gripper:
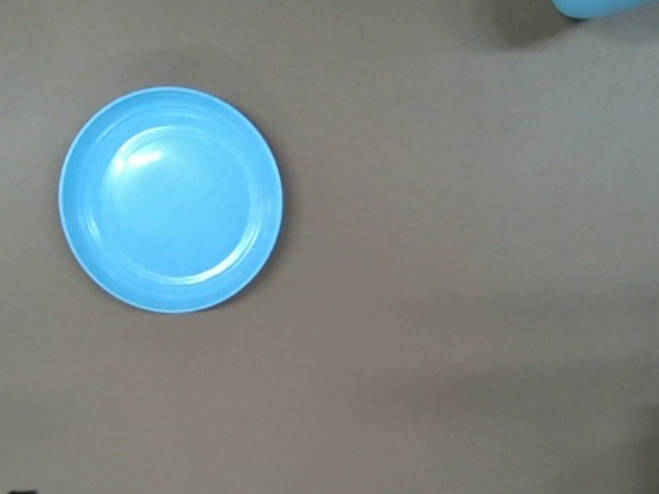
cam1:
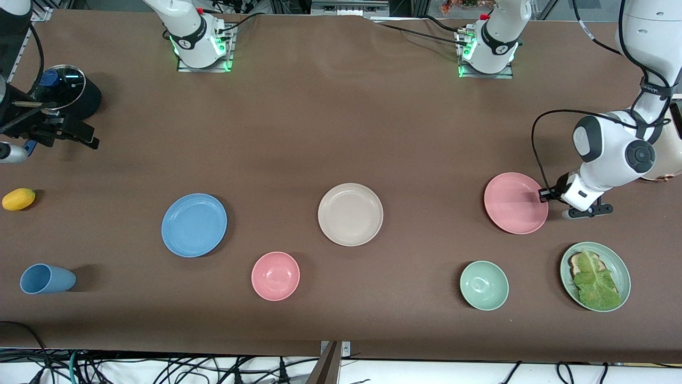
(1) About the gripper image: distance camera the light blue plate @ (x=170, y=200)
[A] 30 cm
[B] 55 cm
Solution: B
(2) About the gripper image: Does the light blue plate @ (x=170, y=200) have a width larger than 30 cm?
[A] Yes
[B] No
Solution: B
